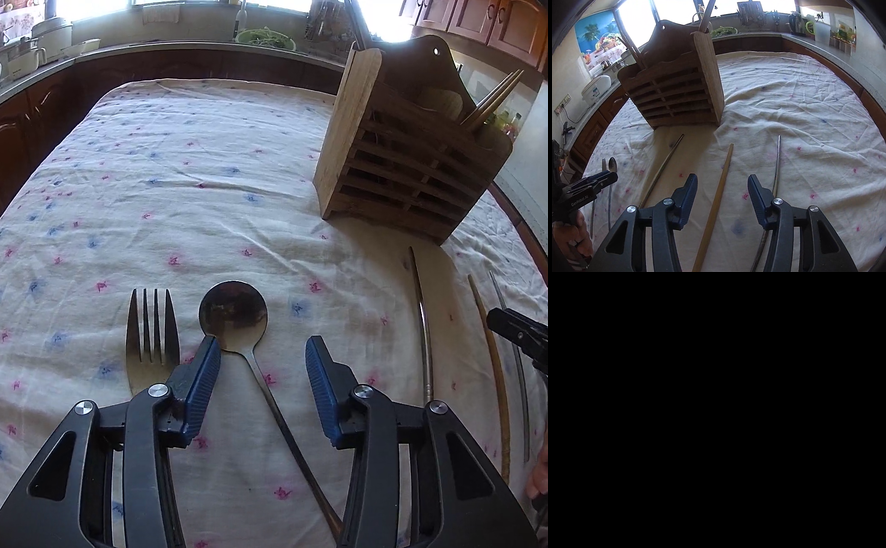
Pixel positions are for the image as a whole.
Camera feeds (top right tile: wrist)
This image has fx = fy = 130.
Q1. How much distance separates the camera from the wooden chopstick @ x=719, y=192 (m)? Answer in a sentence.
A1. The camera sees the wooden chopstick @ x=719, y=192 at a depth of 0.132 metres.

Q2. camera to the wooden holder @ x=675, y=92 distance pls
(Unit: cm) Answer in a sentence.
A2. The camera sees the wooden holder @ x=675, y=92 at a depth of 15.6 centimetres.

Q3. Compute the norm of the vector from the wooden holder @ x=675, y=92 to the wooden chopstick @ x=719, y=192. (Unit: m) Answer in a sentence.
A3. The segment joining the wooden holder @ x=675, y=92 and the wooden chopstick @ x=719, y=192 has a length of 0.138 metres.

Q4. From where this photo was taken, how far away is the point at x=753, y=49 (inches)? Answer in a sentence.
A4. From the viewpoint of this photo, the point at x=753, y=49 is 34.3 inches away.

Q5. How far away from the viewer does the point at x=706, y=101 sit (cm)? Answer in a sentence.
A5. In this image, the depth of the point at x=706, y=101 is roughly 16.4 centimetres.

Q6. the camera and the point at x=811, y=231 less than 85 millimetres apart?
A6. Yes.

